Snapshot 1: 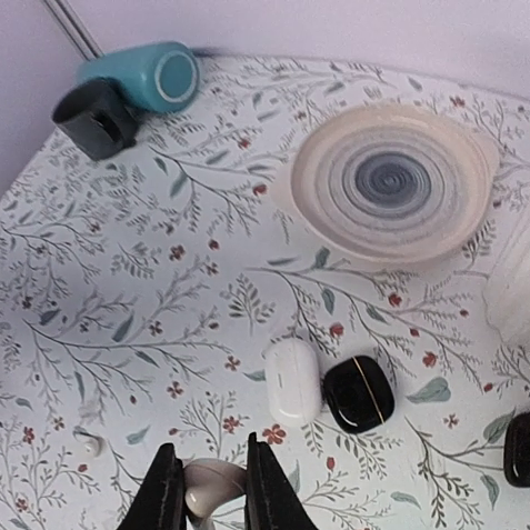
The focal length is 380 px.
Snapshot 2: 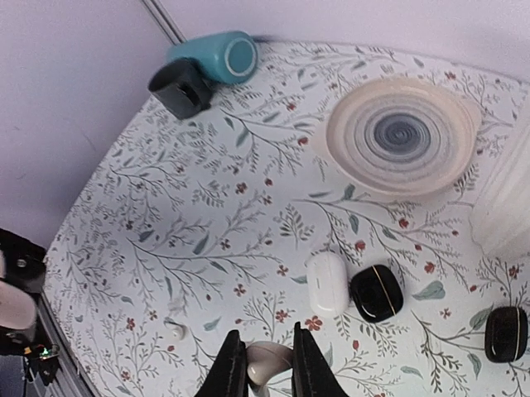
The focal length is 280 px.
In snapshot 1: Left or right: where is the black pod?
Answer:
right
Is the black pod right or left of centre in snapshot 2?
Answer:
right
